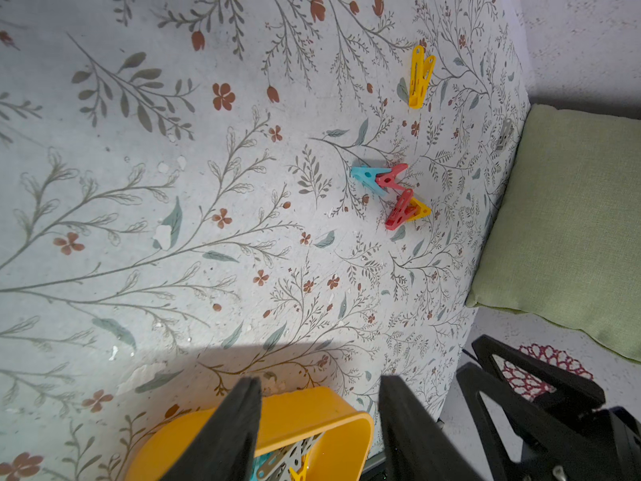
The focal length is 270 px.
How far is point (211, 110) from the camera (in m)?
0.181
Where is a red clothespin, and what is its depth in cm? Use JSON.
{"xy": [405, 211], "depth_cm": 35.0}
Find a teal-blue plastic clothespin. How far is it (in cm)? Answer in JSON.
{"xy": [365, 174], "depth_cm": 27.5}
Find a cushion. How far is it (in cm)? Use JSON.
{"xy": [605, 254], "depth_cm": 46.0}
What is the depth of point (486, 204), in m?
0.542
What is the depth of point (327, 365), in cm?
33.1
